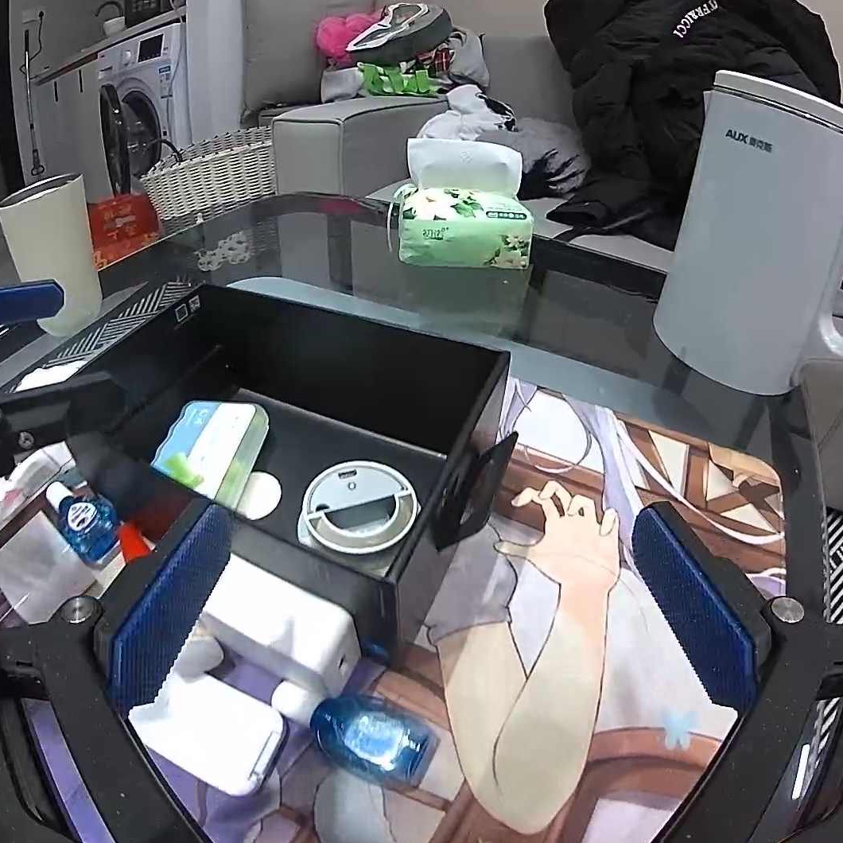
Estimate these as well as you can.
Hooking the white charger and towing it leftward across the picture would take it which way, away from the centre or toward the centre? Away from the centre.
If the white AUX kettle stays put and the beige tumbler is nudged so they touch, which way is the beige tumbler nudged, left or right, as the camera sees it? Right.
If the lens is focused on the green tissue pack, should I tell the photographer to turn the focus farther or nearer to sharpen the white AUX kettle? Nearer.
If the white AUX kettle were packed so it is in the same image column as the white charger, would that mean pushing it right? No.
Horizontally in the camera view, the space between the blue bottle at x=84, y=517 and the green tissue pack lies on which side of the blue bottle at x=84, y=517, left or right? Right.
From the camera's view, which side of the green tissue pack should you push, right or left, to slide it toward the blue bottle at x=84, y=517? Right.
